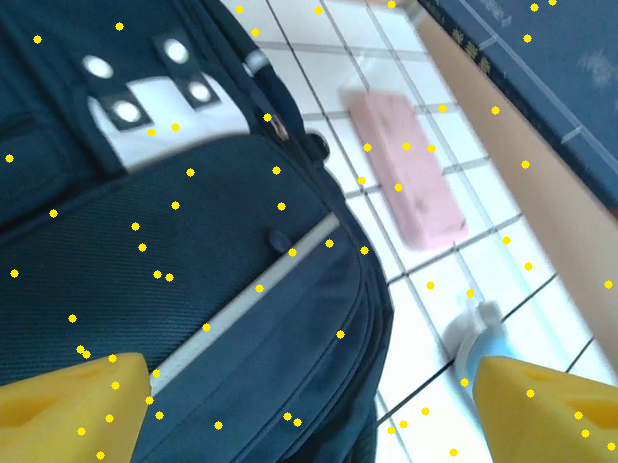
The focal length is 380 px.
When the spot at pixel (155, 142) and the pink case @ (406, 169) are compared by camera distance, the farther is the pink case @ (406, 169).
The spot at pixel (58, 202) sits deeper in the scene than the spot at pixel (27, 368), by 3.2 cm.
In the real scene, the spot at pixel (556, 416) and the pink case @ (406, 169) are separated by 38.2 cm, point to point.
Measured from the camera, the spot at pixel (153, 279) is 20.5 cm away.
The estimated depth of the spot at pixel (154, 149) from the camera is 24.3 cm.
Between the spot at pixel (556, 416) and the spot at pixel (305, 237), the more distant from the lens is the spot at pixel (305, 237).
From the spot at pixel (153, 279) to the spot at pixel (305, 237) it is 10.4 cm.
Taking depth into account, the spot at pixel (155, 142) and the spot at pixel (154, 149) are 0.7 cm apart.
